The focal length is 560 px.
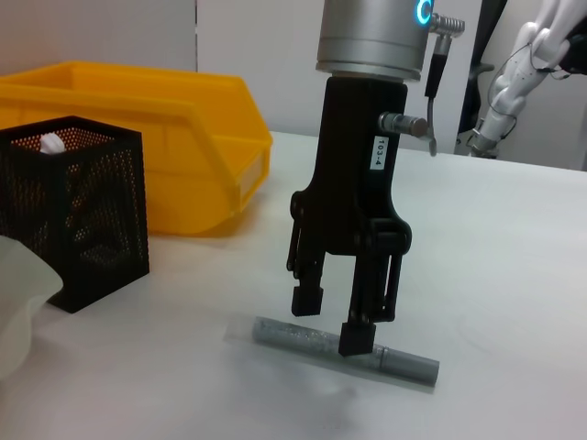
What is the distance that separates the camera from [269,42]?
2.704ft

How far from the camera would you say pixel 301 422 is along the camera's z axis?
294mm

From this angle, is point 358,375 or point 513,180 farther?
point 513,180

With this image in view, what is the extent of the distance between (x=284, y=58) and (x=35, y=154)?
1.814 ft

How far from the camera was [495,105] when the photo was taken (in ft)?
6.110

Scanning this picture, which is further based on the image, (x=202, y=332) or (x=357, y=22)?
(x=202, y=332)

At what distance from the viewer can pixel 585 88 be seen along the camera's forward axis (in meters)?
2.301

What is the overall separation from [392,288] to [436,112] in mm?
581

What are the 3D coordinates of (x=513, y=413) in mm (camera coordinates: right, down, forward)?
(124, 105, 309)

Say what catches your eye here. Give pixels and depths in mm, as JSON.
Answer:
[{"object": "bin", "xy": [183, 137], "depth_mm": 441}, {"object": "grey glittery stick", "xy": [312, 339], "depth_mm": 341}, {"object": "pen holder", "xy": [79, 210], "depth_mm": 355}]

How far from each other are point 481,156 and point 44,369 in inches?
73.39

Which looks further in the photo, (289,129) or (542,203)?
(289,129)

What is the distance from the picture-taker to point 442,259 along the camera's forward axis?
478 mm

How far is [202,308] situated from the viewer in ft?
1.273

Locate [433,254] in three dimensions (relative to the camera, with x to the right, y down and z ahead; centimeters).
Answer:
(12.7, 2.8, 48.6)

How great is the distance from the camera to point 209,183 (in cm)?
45.6

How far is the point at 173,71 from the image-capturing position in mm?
554

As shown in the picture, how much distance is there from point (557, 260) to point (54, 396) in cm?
40.8
